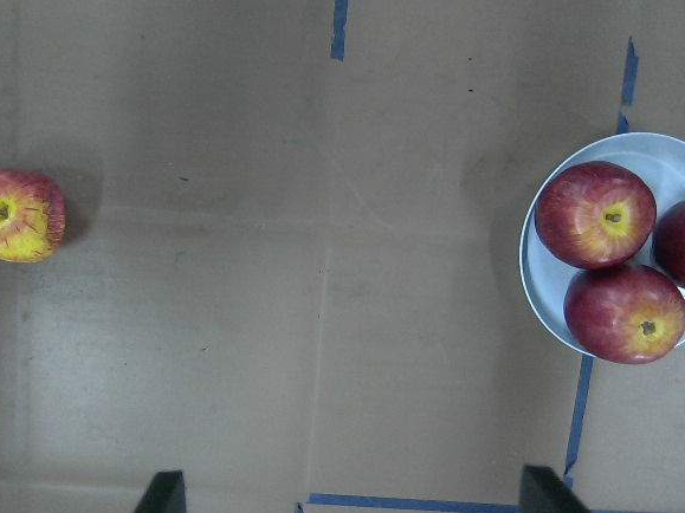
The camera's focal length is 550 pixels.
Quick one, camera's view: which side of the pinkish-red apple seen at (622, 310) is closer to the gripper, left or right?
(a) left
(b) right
(a)
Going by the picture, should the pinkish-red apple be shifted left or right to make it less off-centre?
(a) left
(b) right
(a)
